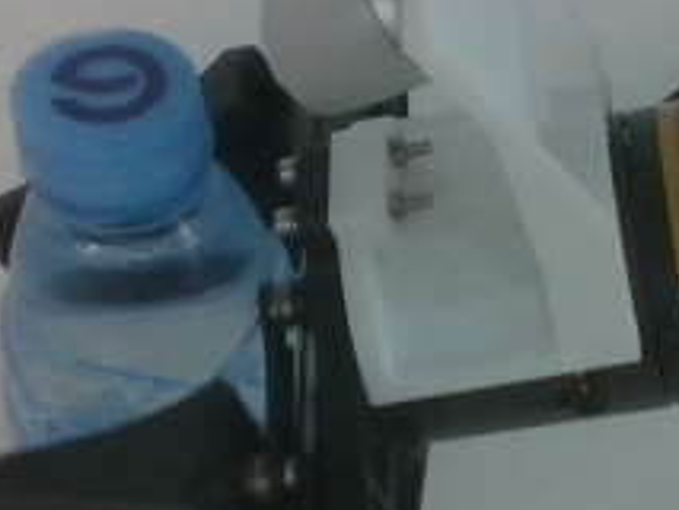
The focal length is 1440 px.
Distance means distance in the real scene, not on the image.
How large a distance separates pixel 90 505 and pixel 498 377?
0.230 ft

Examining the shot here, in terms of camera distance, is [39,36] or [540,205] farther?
[39,36]

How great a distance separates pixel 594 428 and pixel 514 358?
0.504 ft

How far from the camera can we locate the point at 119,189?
0.796 feet

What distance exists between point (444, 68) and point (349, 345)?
6.6cm

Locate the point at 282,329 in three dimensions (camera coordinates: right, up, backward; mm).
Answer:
(-10, -13, -255)

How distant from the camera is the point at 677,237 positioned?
9.38 inches

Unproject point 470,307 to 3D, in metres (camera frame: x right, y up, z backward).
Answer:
(0.022, -0.009, -0.242)

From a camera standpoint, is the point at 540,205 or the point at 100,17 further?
the point at 100,17

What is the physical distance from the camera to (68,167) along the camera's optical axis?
0.239 metres

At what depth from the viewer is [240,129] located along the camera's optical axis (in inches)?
10.57

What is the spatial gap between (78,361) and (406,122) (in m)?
0.073

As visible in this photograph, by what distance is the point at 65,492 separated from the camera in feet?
0.785

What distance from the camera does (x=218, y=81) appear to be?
27.3cm

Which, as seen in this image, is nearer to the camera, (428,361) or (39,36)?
(428,361)

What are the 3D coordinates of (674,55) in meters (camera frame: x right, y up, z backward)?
(0.115, 0.069, -0.491)

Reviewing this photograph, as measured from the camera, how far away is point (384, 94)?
8.45 inches

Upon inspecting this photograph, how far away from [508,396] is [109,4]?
317mm

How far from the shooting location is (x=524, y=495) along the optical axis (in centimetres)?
37.4

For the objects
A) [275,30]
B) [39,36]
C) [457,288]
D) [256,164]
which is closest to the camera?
[275,30]

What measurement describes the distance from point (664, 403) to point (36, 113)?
118 mm

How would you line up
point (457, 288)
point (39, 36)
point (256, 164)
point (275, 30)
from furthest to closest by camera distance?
point (39, 36) → point (256, 164) → point (457, 288) → point (275, 30)

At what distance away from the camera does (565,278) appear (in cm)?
23.0
